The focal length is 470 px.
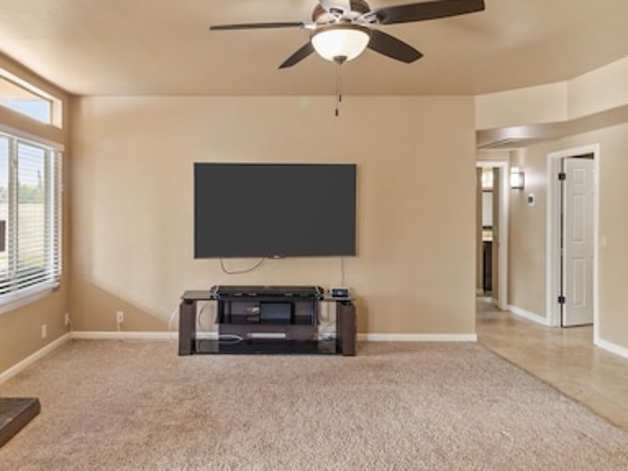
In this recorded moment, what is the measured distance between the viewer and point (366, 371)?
4120mm

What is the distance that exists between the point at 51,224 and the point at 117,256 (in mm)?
729

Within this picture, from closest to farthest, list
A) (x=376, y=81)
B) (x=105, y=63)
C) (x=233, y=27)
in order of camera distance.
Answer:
1. (x=233, y=27)
2. (x=105, y=63)
3. (x=376, y=81)

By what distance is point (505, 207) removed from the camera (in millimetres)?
6897

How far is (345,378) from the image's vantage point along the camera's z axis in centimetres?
394

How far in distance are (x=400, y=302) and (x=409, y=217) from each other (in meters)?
0.90

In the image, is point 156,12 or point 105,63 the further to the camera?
point 105,63

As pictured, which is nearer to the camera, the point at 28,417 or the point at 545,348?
the point at 28,417

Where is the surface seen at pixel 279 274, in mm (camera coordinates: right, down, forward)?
(-388, 409, 4956)

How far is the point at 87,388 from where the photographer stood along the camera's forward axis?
3.41 metres

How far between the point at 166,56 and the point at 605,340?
16.1 ft

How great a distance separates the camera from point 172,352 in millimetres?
4436

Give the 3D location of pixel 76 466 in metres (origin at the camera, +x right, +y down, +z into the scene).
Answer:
(-1.25, 1.21, 2.37)

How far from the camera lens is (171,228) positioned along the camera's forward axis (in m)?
4.79

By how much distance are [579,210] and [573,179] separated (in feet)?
1.23

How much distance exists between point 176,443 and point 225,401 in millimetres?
665

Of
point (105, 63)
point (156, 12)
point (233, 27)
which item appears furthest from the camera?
point (105, 63)

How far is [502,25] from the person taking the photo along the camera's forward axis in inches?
127

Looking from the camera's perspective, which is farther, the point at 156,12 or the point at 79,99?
the point at 79,99

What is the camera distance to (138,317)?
4.79 meters

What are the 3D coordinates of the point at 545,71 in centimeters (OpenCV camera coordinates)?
(197, -144, 438)

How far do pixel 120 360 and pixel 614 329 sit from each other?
15.3 ft

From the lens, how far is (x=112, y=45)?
322 cm
